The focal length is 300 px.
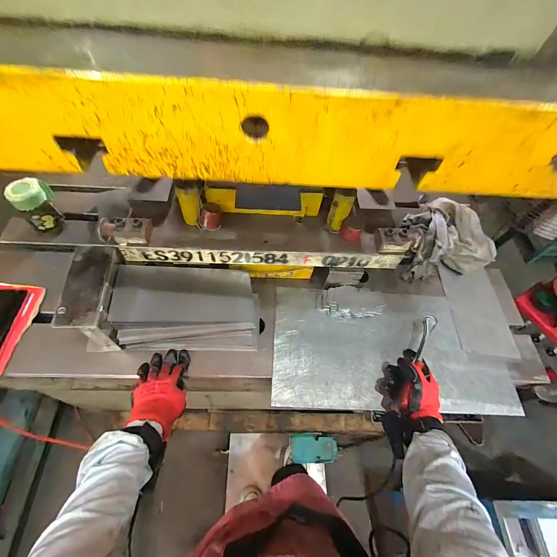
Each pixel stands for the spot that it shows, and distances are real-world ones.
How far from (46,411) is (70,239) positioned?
3.191 ft

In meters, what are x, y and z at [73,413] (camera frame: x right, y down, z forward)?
(-0.951, 0.627, 1.385)

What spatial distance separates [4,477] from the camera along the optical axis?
3.718ft

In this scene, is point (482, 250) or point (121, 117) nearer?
point (121, 117)

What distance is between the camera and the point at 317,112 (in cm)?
23.3

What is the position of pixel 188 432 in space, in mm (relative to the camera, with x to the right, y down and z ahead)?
(-380, 655, 1266)

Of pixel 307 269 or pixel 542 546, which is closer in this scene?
pixel 307 269

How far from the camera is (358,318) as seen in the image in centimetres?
66.2

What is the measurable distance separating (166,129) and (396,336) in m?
0.59

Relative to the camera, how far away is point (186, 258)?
0.61m

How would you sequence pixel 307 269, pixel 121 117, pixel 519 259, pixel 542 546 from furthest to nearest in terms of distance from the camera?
1. pixel 519 259
2. pixel 542 546
3. pixel 307 269
4. pixel 121 117

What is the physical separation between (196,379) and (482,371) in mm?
601

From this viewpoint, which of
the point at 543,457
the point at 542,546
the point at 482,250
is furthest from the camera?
the point at 543,457

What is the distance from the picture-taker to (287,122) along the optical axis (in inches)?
9.44

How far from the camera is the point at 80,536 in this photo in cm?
31.5

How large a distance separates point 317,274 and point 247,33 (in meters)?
0.51

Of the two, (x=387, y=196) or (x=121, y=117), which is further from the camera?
(x=387, y=196)

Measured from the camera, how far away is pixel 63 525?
325mm

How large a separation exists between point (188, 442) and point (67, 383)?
78.7cm

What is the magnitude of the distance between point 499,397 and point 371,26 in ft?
2.27

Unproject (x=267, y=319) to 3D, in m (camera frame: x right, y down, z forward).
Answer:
(-0.025, 0.091, 0.664)

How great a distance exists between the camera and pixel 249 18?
0.789 ft

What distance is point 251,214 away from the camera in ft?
2.06
